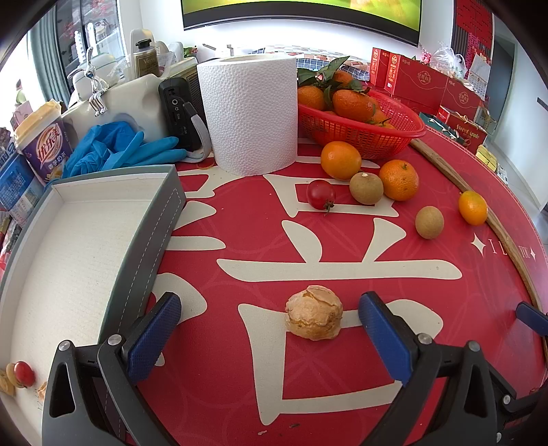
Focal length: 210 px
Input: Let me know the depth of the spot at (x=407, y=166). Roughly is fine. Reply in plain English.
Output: In camera coordinates, the spot at (x=407, y=166) has a depth of 0.15 m.
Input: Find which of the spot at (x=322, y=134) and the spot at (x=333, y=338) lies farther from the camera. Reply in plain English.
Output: Looking at the spot at (x=322, y=134) and the spot at (x=333, y=338), the one further back is the spot at (x=322, y=134).
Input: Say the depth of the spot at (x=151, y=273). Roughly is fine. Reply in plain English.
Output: In camera coordinates, the spot at (x=151, y=273) has a depth of 0.12 m.
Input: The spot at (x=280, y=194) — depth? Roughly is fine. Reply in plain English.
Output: The depth of the spot at (x=280, y=194) is 0.17 m.
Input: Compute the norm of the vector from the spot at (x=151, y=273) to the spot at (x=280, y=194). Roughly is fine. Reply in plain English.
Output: The estimated distance from the spot at (x=280, y=194) to the spot at (x=151, y=273) is 0.11 m.
